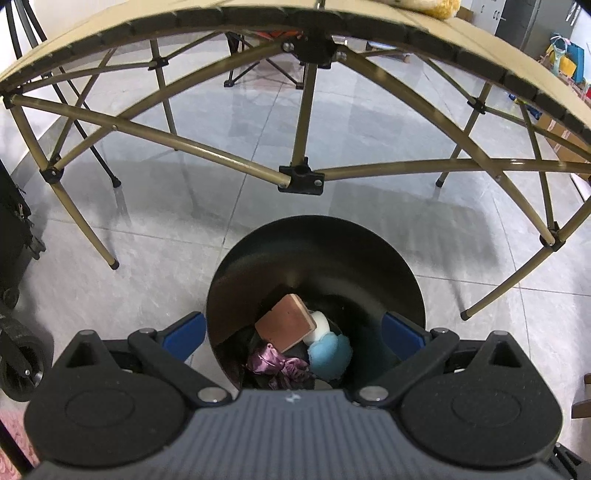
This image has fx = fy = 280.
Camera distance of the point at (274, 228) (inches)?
Looks like 12.2 in.

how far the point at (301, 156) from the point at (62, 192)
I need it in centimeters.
About 40.2 cm.

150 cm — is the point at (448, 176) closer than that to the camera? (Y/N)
Y

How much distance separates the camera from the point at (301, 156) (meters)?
Estimated at 0.298 m.

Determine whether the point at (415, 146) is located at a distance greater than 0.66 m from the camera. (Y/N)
Y

